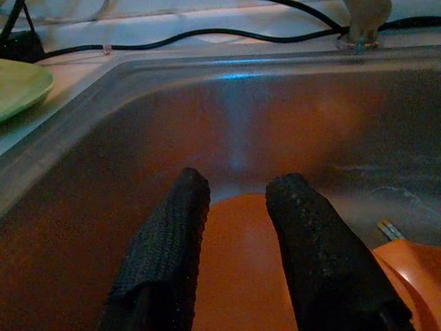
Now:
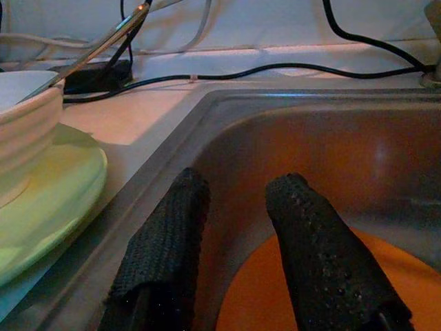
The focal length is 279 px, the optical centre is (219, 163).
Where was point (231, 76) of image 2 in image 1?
[152, 46]
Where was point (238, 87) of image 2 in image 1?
[154, 57]
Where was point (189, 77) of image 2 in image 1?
[102, 47]
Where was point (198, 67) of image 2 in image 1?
[114, 37]
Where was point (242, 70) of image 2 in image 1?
[164, 38]
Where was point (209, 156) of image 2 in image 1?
[104, 133]
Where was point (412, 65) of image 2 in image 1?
[329, 27]
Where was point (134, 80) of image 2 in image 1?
[45, 53]
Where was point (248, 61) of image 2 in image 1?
[167, 28]
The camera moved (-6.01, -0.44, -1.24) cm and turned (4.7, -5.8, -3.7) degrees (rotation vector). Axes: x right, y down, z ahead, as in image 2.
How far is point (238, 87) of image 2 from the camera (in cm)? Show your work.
In image 1: (154, 57)
Lens distortion: small
Without the rotation = (154, 57) rotated by (-4.7, 5.8, 3.7) degrees = (190, 81)
Shift in x = 190 - 238 = -48 px
Pixels from centre = 190 - 219 = -29 px
Depth = (focal length * move right - pixels from centre * move ahead) / shift = (279 * (-6.01) - (-29) * (-1.24)) / (-48) = (-1676.79 - 35.96) / (-48) = -1712.75 / (-48) = 35.7 cm
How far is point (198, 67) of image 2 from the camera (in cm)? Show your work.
In image 1: (114, 37)
Lens distortion: small
Without the rotation = (114, 37) rotated by (-4.7, 5.8, 3.7) degrees = (155, 62)
Shift in x = 155 - 198 = -43 px
Pixels from centre = 155 - 219 = -64 px
Depth = (focal length * move right - pixels from centre * move ahead) / shift = (279 * (-6.01) - (-64) * (-1.24)) / (-43) = (-1676.79 - 79.36) / (-43) = -1756.15 / (-43) = 40.8 cm
